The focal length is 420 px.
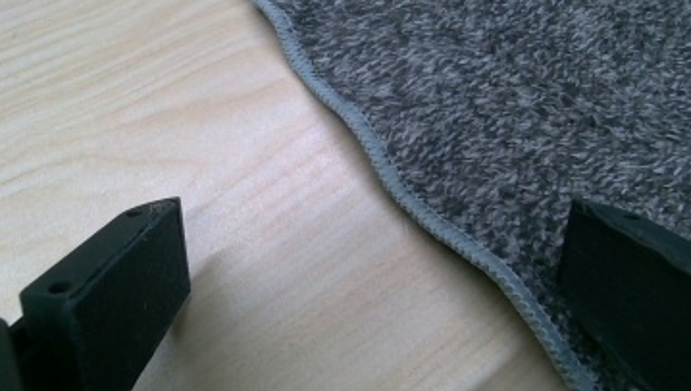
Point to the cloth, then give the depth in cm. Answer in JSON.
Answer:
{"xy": [524, 91], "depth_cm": 11.4}

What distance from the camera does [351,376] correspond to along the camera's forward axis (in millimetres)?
93

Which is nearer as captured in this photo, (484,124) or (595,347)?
(595,347)

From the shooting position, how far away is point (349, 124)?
0.380 ft

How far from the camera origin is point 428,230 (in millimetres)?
101

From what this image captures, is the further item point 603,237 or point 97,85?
point 97,85

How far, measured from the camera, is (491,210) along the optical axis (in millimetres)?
98

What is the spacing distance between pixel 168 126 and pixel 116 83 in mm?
26

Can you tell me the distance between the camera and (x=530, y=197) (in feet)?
0.33

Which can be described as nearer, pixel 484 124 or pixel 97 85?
pixel 484 124

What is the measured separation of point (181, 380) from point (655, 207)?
11.6 centimetres

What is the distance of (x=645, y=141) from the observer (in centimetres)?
10.6

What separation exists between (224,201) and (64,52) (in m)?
0.08

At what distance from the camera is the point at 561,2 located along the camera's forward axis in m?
0.13

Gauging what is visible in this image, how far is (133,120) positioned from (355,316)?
88 mm

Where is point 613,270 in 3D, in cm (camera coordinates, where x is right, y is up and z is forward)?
(4.8, -1.4, 7.6)

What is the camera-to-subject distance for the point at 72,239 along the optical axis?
10.7 cm

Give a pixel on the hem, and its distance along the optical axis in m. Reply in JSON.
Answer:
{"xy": [389, 174], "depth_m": 0.103}

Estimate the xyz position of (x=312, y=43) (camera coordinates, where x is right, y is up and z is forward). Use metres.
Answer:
(-0.011, 0.049, 0.136)
